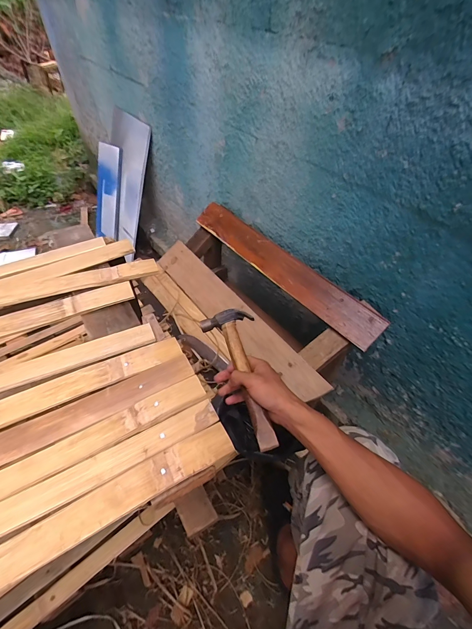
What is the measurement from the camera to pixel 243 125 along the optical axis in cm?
75.3

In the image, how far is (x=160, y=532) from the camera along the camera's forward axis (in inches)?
31.18

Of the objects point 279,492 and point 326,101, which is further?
point 279,492

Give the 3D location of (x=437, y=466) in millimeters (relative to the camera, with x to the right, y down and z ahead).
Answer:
(567, 428, 828)

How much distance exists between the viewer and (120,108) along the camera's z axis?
1.209 metres

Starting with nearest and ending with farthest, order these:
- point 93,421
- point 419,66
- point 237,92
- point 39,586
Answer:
point 93,421, point 419,66, point 39,586, point 237,92

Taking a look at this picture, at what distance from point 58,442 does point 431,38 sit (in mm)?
659

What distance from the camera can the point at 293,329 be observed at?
1065 mm

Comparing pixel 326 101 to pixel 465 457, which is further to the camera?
pixel 465 457

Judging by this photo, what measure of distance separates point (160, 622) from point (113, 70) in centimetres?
173.3

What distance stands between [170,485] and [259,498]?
0.737m

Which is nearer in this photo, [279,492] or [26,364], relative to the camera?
[26,364]

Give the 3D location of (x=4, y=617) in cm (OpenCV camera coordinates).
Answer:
(-36.0, 47.1, 45.7)

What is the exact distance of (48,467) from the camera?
253 mm

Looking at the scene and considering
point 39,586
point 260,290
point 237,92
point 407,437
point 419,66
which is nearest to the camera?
point 419,66

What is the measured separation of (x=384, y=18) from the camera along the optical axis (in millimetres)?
428

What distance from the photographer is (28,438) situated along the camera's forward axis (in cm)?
26.5

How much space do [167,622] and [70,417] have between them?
2.433 feet

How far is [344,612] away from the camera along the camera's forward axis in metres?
0.389

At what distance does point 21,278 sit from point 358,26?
2.055 feet

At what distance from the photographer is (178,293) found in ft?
2.872

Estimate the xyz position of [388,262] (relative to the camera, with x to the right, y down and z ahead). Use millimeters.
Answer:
(333, -113, 641)

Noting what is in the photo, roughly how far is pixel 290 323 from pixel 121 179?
1.007 metres
